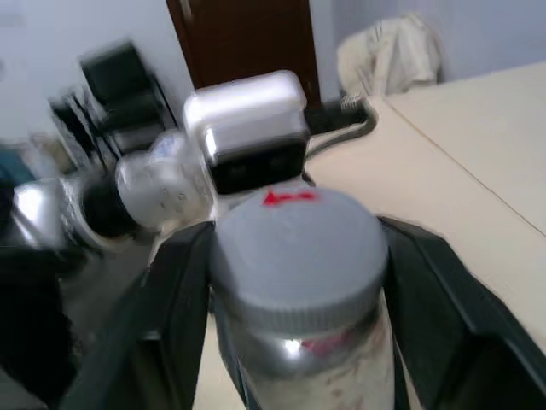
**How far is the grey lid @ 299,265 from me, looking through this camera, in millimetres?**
Approximately 81 millimetres.

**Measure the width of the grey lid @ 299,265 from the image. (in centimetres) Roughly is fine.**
Approximately 4 centimetres.

